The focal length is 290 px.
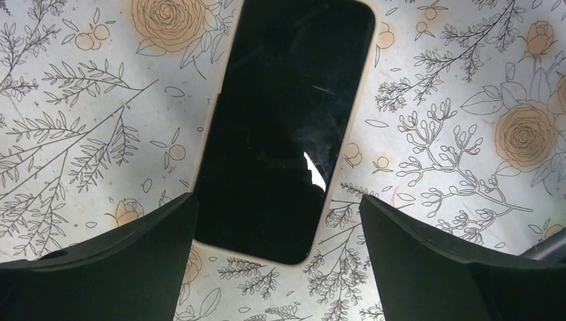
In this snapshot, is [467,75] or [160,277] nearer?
[160,277]

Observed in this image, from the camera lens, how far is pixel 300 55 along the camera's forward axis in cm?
15.7

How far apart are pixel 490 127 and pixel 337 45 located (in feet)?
0.343

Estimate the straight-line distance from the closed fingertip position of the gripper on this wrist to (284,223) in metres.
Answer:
0.024

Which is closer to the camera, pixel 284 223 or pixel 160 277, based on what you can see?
pixel 160 277

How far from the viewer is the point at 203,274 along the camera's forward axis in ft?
0.555

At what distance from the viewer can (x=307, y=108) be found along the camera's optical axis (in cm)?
16.0

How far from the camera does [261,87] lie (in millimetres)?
158

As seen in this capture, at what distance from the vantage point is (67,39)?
0.154 m

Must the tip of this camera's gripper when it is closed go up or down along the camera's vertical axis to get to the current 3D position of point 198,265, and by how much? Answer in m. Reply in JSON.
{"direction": "down", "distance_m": 0.041}

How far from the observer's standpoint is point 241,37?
0.512 feet

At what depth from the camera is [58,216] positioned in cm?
16.2

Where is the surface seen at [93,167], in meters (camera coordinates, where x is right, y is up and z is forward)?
(-0.108, -0.002, 0.160)

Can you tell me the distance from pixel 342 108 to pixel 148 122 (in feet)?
0.358

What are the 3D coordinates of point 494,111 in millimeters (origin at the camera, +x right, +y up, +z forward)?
(125, 31, 169)

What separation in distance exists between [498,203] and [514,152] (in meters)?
0.033

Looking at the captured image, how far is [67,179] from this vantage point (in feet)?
0.525

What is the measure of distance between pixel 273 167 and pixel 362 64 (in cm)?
7.6

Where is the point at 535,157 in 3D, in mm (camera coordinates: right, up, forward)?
(153, 4, 173)

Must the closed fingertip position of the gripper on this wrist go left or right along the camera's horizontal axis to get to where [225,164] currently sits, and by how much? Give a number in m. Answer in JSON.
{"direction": "left", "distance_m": 0.031}

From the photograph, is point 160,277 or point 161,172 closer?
point 160,277

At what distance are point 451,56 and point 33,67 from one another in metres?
0.234

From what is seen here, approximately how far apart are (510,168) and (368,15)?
0.125 meters

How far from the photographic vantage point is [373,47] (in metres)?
0.162

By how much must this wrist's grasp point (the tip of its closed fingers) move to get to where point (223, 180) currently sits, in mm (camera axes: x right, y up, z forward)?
(-32, 9, 13)
